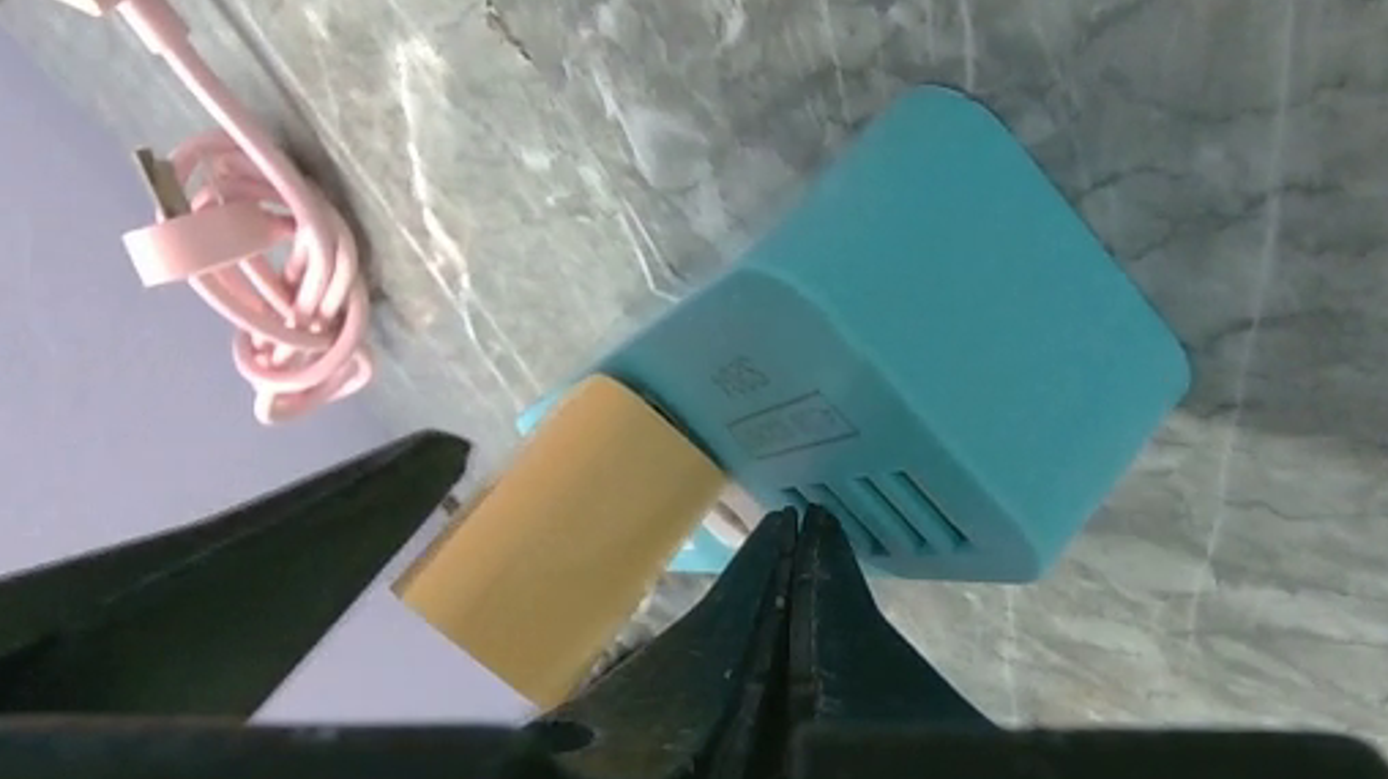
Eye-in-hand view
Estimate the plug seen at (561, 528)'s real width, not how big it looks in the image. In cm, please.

2.7 cm

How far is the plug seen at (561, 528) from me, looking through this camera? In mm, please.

148 mm

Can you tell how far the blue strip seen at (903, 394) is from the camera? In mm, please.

107 mm

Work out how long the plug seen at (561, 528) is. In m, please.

0.041 m

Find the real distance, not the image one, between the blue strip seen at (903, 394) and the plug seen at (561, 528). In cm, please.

6.3 cm

